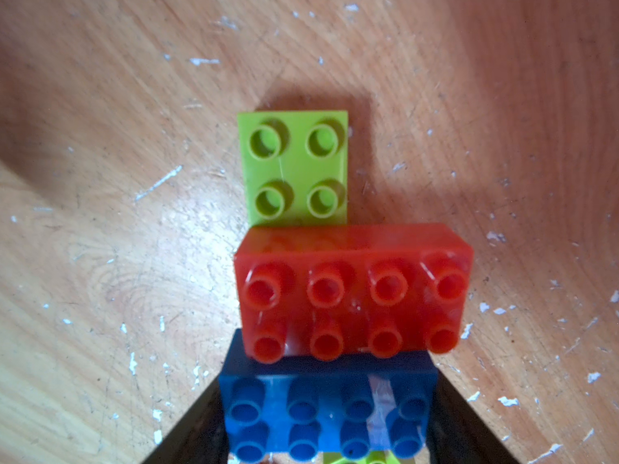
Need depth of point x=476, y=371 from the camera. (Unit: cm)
Approx. 13.3 cm.
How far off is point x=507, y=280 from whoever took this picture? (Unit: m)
Approx. 0.115 m.
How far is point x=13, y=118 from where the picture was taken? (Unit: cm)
Approx. 10.0 cm.
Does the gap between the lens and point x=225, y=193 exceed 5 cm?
Yes.
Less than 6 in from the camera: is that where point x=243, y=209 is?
Yes.
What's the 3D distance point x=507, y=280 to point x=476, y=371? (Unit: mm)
Approx. 49 mm.
